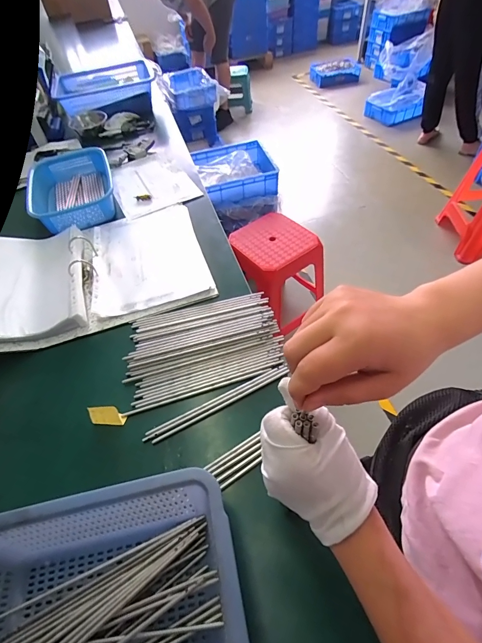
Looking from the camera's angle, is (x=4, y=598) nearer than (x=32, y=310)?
Yes

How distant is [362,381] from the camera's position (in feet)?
0.73

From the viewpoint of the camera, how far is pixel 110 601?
0.37 meters

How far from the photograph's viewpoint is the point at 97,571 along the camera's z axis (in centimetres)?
40.7

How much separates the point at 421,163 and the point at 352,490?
2.33 metres

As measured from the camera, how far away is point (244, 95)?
2.38 metres

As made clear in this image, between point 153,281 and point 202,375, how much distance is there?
0.25 meters

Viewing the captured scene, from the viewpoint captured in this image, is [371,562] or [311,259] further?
[311,259]

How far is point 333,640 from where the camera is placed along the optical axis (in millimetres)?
365

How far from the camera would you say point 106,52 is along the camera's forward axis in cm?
187.8

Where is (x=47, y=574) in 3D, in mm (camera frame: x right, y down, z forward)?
(-238, 311, 409)

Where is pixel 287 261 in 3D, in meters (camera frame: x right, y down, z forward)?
(0.154, -0.196, 1.125)

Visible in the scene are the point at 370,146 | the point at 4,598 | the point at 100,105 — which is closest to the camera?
the point at 4,598

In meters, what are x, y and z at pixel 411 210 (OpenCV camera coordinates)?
(0.865, -0.562, 1.744)

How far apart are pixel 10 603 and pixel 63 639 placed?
0.08 meters

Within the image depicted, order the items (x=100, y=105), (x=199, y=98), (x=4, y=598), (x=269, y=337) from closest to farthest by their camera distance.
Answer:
(x=4, y=598) < (x=269, y=337) < (x=100, y=105) < (x=199, y=98)

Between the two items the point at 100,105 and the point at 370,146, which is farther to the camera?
the point at 370,146

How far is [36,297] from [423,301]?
2.233 ft

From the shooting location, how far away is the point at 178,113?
200.7cm

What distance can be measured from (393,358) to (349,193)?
6.259 feet

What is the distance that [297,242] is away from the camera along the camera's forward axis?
1.16m

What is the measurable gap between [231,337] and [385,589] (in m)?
0.41

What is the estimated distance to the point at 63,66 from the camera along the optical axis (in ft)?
7.29
